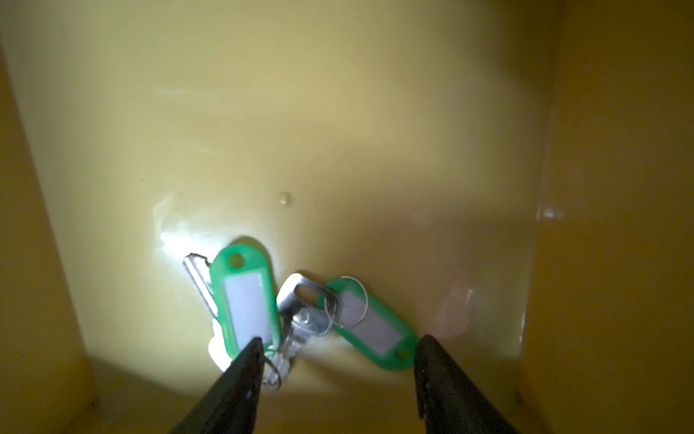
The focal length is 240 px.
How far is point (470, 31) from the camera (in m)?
0.08
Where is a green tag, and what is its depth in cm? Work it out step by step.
Position in the image: (239, 270)
Opposite edges: (216, 304), (273, 294)
Size in the image = √((273 − 216)² + (304 − 294)²) = 58 px
Actual size ≈ 2.2 cm
Depth = focal length × actual size / size in the image = 240 × 2.2 / 58 = 9.1 cm
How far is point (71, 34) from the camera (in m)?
0.08
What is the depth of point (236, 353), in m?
0.10
